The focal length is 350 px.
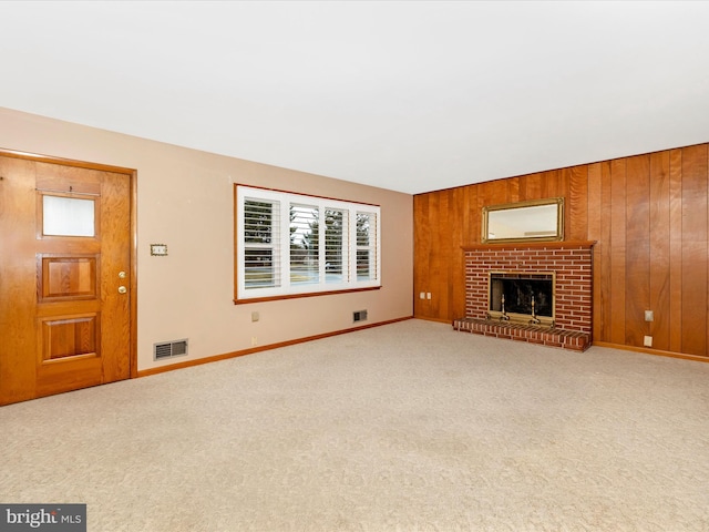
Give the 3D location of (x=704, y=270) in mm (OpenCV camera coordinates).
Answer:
(3881, 55, 3895)

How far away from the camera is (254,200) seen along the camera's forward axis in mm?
4395

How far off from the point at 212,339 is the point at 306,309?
1.33 meters

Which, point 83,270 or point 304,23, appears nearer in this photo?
point 304,23

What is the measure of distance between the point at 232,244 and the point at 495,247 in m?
3.88

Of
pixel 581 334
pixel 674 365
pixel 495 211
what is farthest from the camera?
pixel 495 211

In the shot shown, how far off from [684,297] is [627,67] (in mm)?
3125

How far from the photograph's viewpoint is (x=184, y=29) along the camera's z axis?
6.17 ft

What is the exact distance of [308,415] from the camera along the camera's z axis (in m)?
2.65

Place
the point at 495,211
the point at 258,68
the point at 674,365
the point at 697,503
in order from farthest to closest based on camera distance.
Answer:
the point at 495,211 > the point at 674,365 > the point at 258,68 > the point at 697,503

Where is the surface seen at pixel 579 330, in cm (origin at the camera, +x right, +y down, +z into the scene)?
(302, 87, 470)

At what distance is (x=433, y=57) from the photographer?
2.14 metres

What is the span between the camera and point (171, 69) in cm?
226

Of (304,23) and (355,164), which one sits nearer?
(304,23)

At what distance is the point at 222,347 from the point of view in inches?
161

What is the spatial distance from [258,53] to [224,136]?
1.57 metres

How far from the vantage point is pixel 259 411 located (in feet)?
8.87

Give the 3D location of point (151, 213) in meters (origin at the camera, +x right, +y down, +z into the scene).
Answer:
(-2.06, -0.53, 3.55)

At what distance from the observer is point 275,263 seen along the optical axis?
15.1 feet

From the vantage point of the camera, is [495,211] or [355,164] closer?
[355,164]

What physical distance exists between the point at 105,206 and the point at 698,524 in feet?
15.1

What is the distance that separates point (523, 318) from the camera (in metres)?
5.23

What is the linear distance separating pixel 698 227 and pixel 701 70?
7.91 feet
